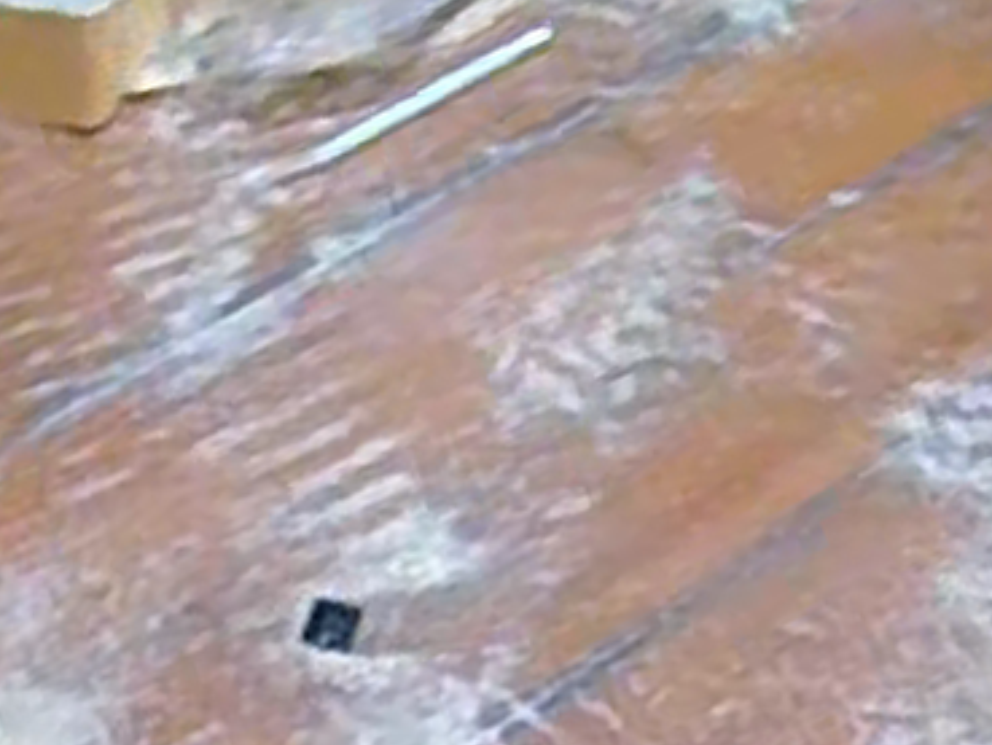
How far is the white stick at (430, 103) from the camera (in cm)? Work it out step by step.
Endpoints: (311, 162), (553, 29)
True size ≈ 10.4 cm
Size in pixels = √((553 − 311)² + (162 − 29)²) = 276 px
Focal length ≈ 1990 px
Distance from the camera = focal length × true size ÷ size in pixels = 1990 × 10.4 ÷ 276 = 75.0 cm
